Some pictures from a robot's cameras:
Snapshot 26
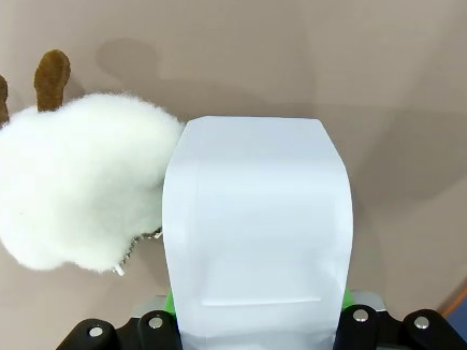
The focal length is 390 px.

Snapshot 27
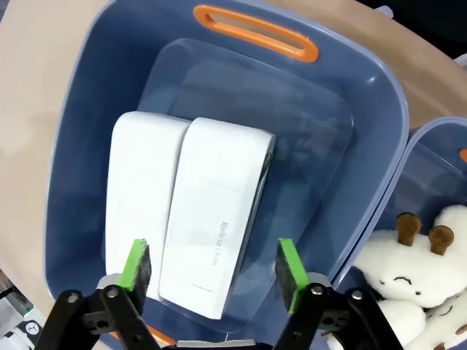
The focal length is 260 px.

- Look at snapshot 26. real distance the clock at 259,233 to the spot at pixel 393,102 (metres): 0.09
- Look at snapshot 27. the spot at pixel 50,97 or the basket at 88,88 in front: basket at 88,88
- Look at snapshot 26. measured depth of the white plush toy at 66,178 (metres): 0.13
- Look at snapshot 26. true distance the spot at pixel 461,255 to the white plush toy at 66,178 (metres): 0.18
